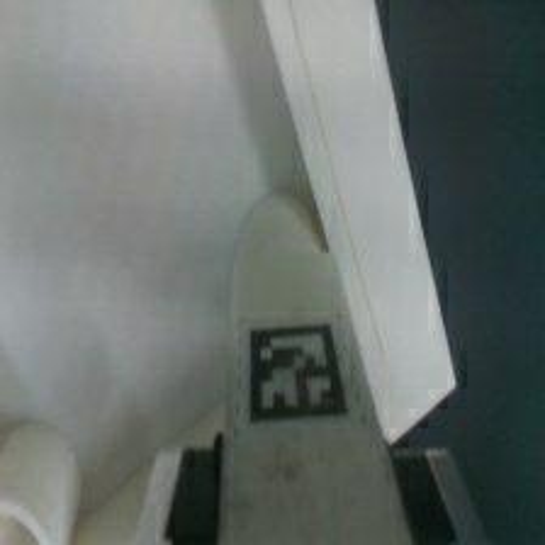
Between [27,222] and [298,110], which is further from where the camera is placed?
[27,222]

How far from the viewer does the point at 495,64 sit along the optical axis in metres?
0.138

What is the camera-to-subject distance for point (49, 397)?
0.155 meters

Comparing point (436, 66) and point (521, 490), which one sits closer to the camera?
point (436, 66)

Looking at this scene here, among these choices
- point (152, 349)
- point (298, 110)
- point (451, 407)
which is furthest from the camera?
point (451, 407)

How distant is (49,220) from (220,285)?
0.203 ft

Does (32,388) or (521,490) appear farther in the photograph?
(521,490)

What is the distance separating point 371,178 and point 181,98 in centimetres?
6.6

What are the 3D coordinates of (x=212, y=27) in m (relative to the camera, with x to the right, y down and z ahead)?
(-0.021, -0.045, 0.127)

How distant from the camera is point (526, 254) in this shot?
15.7cm

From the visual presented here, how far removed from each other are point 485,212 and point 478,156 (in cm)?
1.4

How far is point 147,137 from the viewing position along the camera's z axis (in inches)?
5.29

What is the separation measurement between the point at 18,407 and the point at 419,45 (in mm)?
173

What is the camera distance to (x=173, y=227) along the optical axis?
0.466 ft

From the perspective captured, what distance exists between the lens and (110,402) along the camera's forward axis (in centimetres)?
15.6

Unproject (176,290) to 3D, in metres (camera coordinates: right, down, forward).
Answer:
(-0.038, 0.005, 0.148)

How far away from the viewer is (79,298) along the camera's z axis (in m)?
0.146

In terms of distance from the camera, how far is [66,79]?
0.128 metres

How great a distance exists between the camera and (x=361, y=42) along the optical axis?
0.106 metres

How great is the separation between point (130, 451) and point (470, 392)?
0.488 ft

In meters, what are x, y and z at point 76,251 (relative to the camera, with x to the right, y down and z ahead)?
(-0.073, -0.003, 0.142)

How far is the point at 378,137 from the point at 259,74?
0.043m

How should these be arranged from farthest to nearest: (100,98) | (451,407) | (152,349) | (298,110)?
(451,407) > (152,349) > (100,98) > (298,110)
